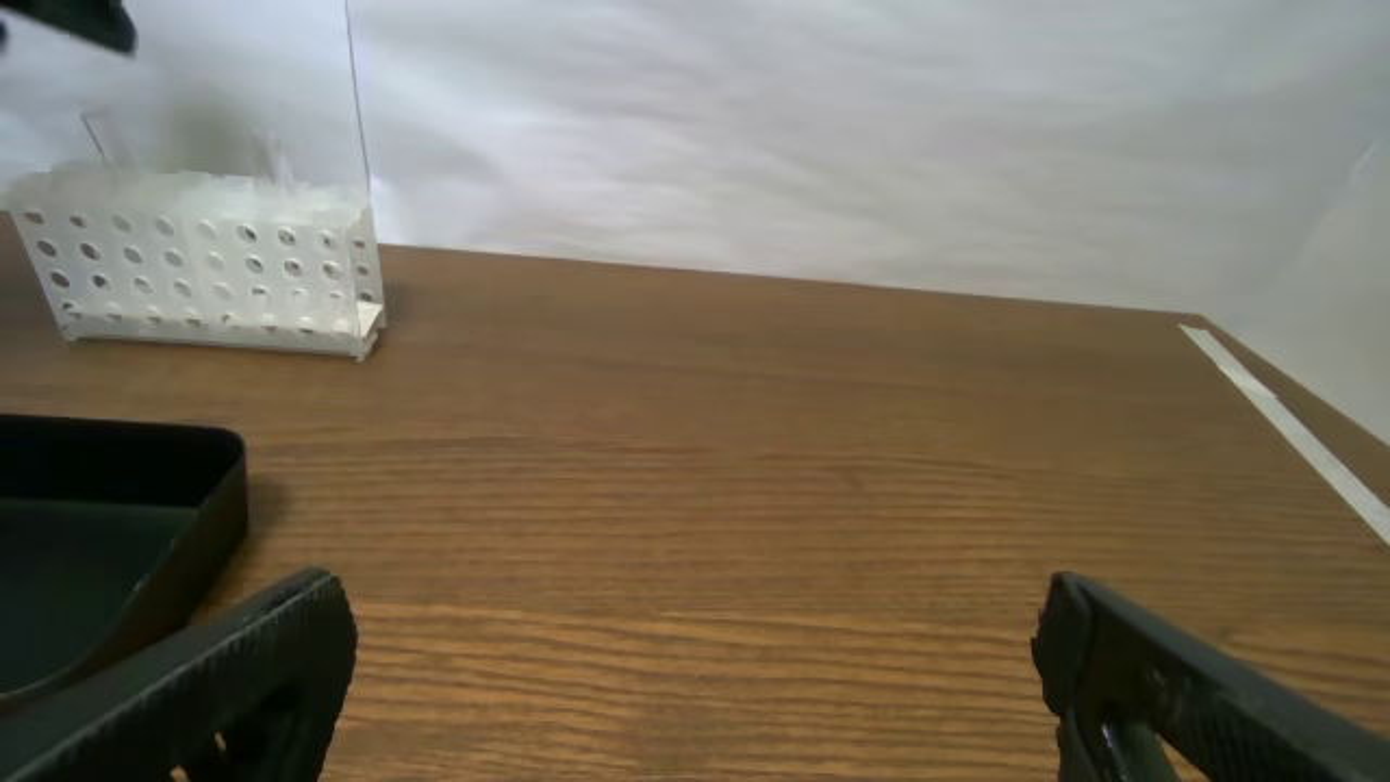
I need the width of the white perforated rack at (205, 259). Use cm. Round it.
10 centimeters, roughly.
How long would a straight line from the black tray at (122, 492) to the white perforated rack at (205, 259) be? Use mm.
156 millimeters
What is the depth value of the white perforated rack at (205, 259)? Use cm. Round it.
Roughly 41 centimeters.
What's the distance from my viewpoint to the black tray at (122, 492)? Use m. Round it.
Maybe 0.32 meters.
